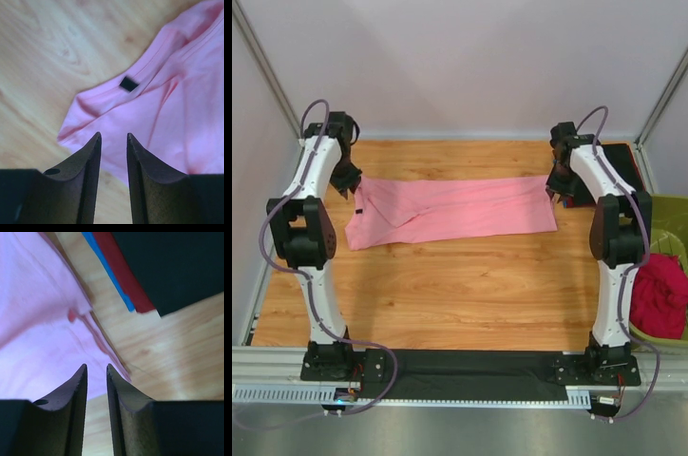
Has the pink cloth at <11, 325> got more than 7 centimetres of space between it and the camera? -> Yes
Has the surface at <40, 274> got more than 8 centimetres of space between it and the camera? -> Yes
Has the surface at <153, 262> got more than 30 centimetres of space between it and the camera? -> No
